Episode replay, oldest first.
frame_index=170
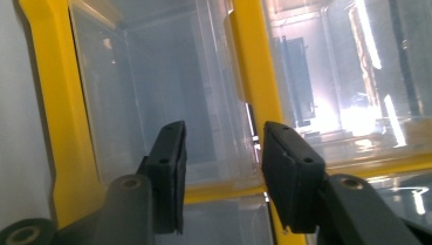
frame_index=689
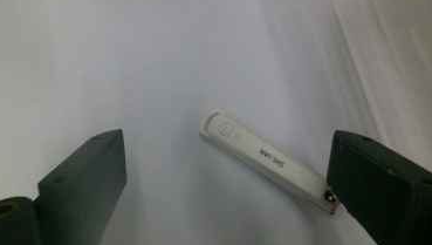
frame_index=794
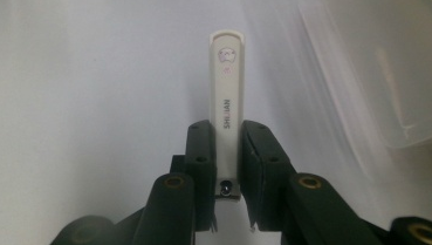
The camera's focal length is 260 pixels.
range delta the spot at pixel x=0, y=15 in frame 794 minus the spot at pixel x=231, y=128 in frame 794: 9.4 centimetres.
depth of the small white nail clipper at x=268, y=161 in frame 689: 11.6 centimetres.
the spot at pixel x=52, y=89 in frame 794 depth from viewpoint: 16.6 centimetres.
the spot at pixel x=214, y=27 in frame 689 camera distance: 14.8 centimetres.
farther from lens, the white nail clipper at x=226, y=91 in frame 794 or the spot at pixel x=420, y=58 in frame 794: The spot at pixel x=420, y=58 in frame 794.
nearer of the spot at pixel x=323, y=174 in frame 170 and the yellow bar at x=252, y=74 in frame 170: The spot at pixel x=323, y=174 in frame 170.
